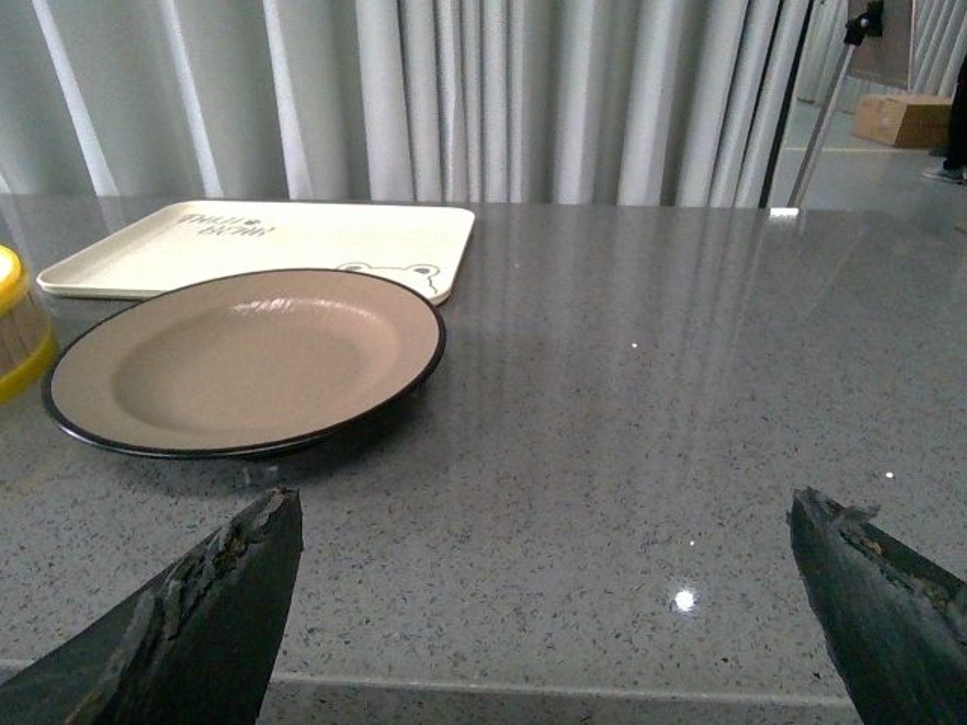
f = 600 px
How far do I need to slide sideways to line up with the plate @ (257, 363)? Left by 15.7 centimetres
How much further along its pointing direction must the tool tip go to reach the level of the plate @ (257, 363)? About 26.7 centimetres
